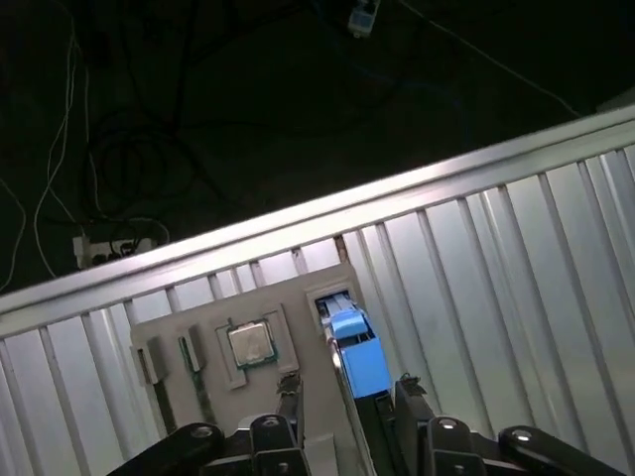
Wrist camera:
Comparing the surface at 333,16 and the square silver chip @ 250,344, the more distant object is the surface at 333,16.
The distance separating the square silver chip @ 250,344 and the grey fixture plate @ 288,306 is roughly 4.5 centimetres.
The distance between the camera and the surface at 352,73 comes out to 118.4 centimetres.
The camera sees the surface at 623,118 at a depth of 36.4 centimetres.
